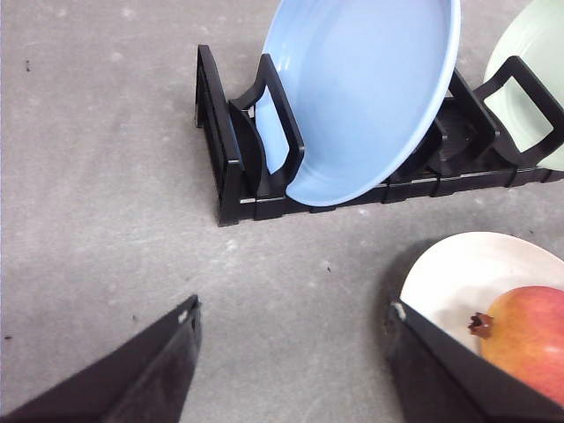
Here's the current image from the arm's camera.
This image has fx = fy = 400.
> Using depth, how far is the surface at (470, 111) from the surface at (96, 87)?
[A] 0.190 m
[B] 0.106 m
[C] 0.610 m
[D] 0.341 m
D
> From where this photo was taken, how far away is the surface at (470, 111)?
[A] 1.685 m
[B] 0.358 m
[C] 0.165 m
[D] 0.777 m
B
> Need depth of the surface at (73, 42) from the camera.
[A] 0.398 m
[B] 1.422 m
[C] 0.930 m
[D] 0.608 m
A
> Distance between the surface at (188, 17) and the surface at (322, 86) please
[A] 0.108 m
[B] 0.225 m
B
